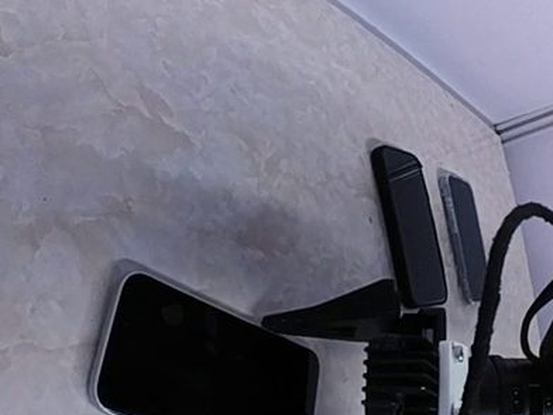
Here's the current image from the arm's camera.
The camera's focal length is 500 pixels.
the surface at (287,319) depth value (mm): 276
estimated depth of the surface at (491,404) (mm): 222
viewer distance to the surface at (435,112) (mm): 602
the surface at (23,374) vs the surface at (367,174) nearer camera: surface at (23,374)
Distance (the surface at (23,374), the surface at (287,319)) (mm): 146
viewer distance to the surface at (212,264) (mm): 285
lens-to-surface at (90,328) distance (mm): 220
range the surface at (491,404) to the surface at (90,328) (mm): 201
